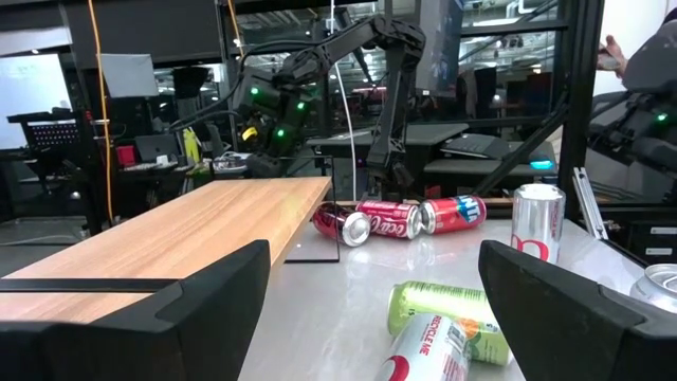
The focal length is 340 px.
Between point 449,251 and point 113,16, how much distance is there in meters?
3.936

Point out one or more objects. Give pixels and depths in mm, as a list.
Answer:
- shelf (181, 238): 305 mm

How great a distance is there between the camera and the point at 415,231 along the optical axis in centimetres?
65.1

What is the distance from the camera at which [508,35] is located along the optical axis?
10.171ft

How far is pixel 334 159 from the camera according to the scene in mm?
1208

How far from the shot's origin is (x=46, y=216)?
121.87 inches

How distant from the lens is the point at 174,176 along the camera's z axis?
2247mm

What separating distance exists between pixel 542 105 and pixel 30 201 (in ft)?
15.965

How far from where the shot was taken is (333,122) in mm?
1277

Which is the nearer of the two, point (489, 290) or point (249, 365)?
point (489, 290)

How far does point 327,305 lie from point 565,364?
405 mm

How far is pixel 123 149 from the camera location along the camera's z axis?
2569 millimetres

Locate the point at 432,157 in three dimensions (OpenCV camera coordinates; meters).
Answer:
(0.287, -0.117, 1.087)

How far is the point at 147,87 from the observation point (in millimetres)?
3343

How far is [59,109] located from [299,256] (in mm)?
2310

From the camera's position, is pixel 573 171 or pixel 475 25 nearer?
pixel 573 171

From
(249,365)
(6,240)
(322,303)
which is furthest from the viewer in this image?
(6,240)

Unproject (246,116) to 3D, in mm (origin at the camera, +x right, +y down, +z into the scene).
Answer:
(-164, -134, 593)
